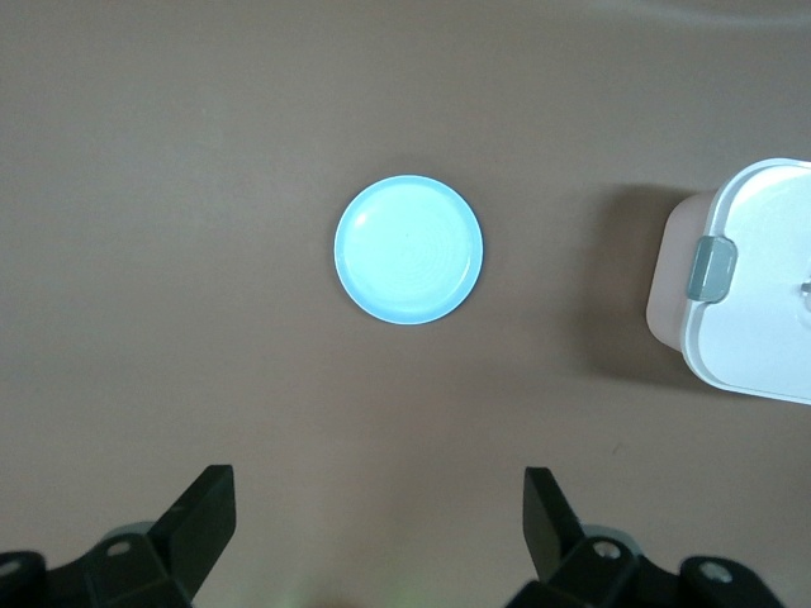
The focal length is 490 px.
(1) Taking the white container at (730,291) as reference, does the light blue plate at (409,247) lie to the right or left of it in the picture?
Solution: left
(2) Is the light blue plate at (409,247) narrow enough to fit between fingers that open to 30 cm?
Solution: yes
